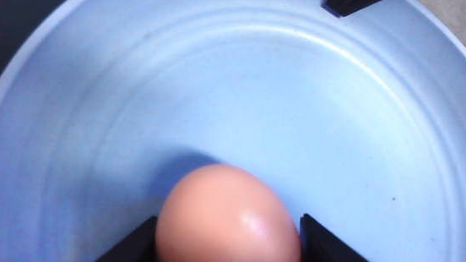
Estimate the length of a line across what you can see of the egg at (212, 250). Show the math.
Actual span ~ 3.9 cm
Endpoints: (156, 250), (300, 250)
Apparent span = 300 - 156 = 144 px
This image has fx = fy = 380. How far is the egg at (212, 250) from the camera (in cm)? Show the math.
Distance = focal length * actual span / apparent span = 380 * 3.9 / 144 = 10.3 cm
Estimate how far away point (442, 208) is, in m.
0.161
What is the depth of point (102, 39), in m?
0.127
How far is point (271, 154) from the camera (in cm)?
15.4
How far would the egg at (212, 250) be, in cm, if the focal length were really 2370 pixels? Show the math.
Distance = focal length * actual span / apparent span = 2370 * 3.9 / 144 = 64.2 cm
